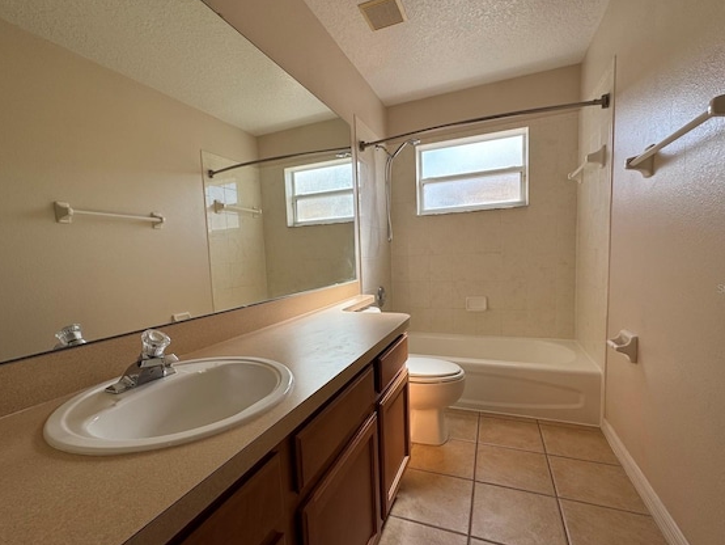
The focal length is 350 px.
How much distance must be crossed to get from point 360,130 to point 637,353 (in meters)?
2.05

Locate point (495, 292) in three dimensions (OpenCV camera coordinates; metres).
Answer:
(1.09, 0.18, 2.90)

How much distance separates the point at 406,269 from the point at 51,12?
104 inches

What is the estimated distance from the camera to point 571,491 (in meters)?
1.55

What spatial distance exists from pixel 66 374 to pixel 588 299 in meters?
2.72

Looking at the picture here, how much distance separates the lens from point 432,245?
3034 millimetres

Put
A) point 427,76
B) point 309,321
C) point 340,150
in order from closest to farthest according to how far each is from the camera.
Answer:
point 309,321, point 340,150, point 427,76

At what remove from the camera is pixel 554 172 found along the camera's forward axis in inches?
107

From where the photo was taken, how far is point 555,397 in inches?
85.9

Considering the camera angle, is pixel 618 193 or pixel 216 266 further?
pixel 618 193

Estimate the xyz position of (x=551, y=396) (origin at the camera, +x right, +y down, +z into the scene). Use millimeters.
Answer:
(1177, 781, 2187)

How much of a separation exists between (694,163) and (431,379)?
1342mm

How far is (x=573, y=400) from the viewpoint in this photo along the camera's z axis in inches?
84.7

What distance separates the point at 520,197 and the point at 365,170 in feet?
4.14

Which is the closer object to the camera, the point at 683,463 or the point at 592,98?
the point at 683,463

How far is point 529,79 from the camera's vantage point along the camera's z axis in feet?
8.93

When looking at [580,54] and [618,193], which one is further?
[580,54]

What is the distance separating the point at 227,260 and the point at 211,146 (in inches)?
16.0

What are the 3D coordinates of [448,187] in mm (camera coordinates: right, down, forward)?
(721, -710, 3028)

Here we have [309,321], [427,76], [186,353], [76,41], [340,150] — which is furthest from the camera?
[427,76]

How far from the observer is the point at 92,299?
0.82 meters

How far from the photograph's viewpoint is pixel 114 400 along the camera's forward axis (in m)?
0.71

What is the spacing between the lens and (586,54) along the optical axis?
2.46 m
